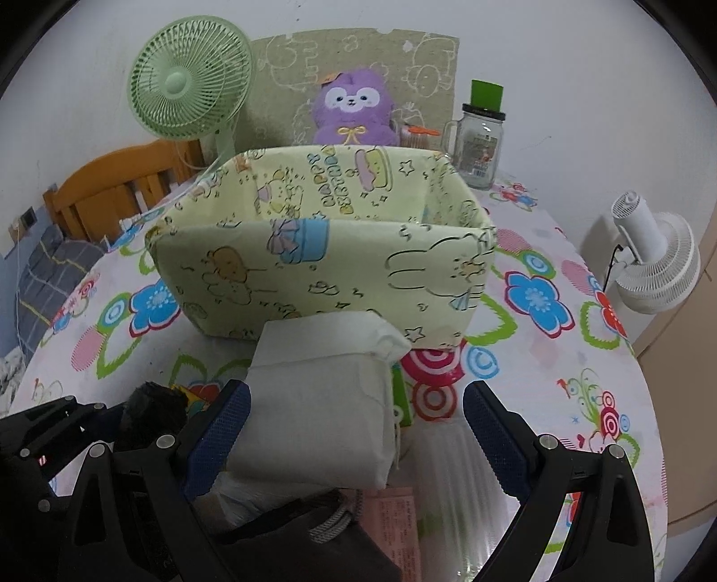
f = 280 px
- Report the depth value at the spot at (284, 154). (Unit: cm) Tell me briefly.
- Maybe 22.2 cm.
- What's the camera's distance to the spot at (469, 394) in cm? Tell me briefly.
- Roughly 10.5 cm.
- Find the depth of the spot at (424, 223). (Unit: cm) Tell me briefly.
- The depth is 24.5 cm.
